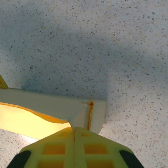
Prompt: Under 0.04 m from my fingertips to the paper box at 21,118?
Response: no

